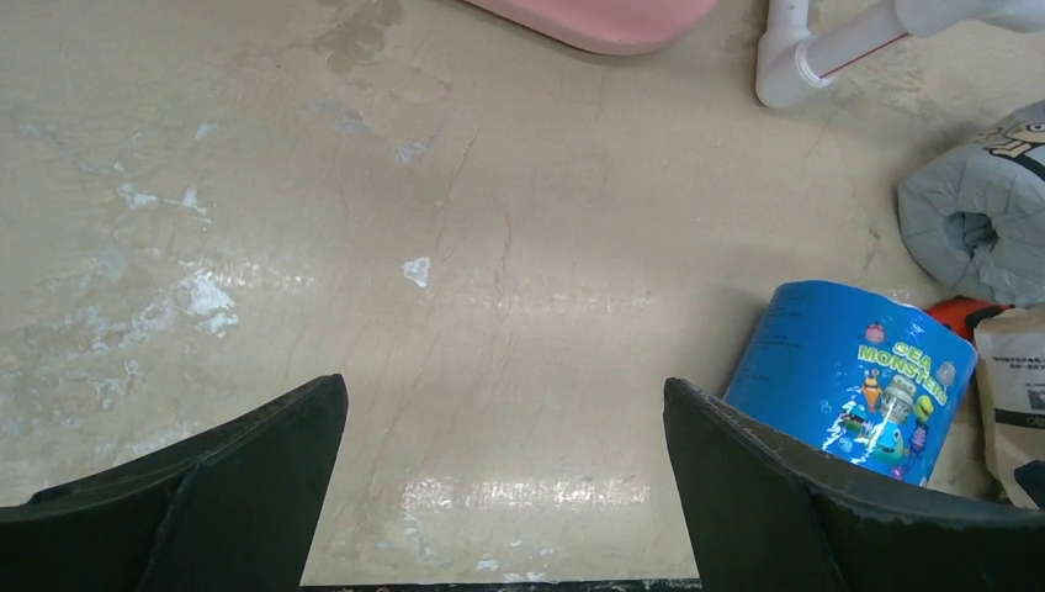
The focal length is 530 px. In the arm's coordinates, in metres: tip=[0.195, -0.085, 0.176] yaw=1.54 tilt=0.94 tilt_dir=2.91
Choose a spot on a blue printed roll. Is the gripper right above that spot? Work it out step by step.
Blue printed roll: pixel (854, 370)
Where the gripper would land: (436, 359)
Offset right in the image ≈ 0.203 m
Offset up in the image ≈ -0.003 m
Image right, in the arm's axes = (cos(yaw), sin(yaw)) = (cos(1.54), sin(1.54)) = (0.031, 1.000)
Image up, in the arm's axes = (-sin(yaw), cos(yaw)) = (-1.000, 0.031)
Move = offset right * image right + offset up * image up = 0.203 * (0.031, 1.000) + (-0.003) * (-1.000, 0.031) = (0.009, 0.203) m
Goal = tip + move = (0.195, -0.085) + (0.009, 0.203) = (0.204, 0.118) m
Distance to move = sqrt(0.009^2 + 0.203^2) = 0.203 m
Lined up (within 0.02 m)? 0.203 >= 0.02, so no
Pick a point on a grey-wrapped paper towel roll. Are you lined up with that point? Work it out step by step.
Grey-wrapped paper towel roll: pixel (974, 194)
Where the gripper would land: (436, 359)
Offset right in the image ≈ 0.342 m
Offset up in the image ≈ 0.110 m
Image right, in the arm's axes = (cos(yaw), sin(yaw)) = (cos(1.54), sin(1.54)) = (0.031, 1.000)
Image up, in the arm's axes = (-sin(yaw), cos(yaw)) = (-1.000, 0.031)
Move = offset right * image right + offset up * image up = 0.342 * (0.031, 1.000) + 0.110 * (-1.000, 0.031) = (-0.099, 0.345) m
Goal = tip + move = (0.195, -0.085) + (-0.099, 0.345) = (0.096, 0.260) m
Distance to move = sqrt((-0.099)^2 + 0.345^2) = 0.359 m
Lined up (within 0.02 m)? 0.359 >= 0.02, so no
